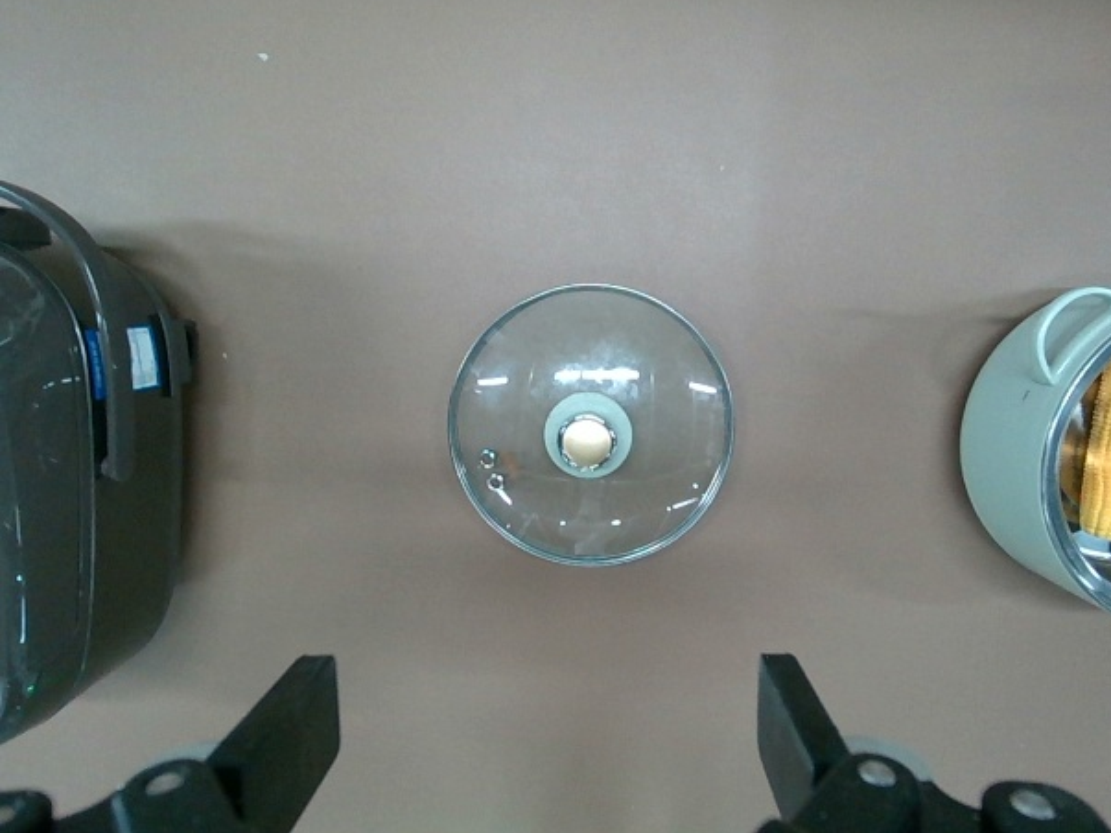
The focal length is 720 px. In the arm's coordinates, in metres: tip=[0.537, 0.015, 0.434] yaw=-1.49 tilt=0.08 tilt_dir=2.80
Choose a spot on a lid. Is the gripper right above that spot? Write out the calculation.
Lid: pixel (592, 402)
Where the gripper would land: (600, 392)
Offset right in the picture ≈ -0.007 m
Offset up in the picture ≈ -0.006 m
Picture right, in the arm's axes = (cos(yaw), sin(yaw)) = (cos(-1.49), sin(-1.49)) = (0.081, -0.997)
Picture up, in the arm's axes = (-sin(yaw), cos(yaw)) = (0.997, 0.081)
Move = offset right × picture right + offset up × picture up = -0.007 × (0.081, -0.997) + (-0.006) × (0.997, 0.081) = (-0.007, 0.006) m
Goal = tip + move = (0.537, 0.015) + (-0.007, 0.006) = (0.530, 0.021) m
Distance to move = √((-0.007)² + 0.006²) = 0.009 m
Lined up (within 0.02 m)? 0.009 < 0.02, so yes
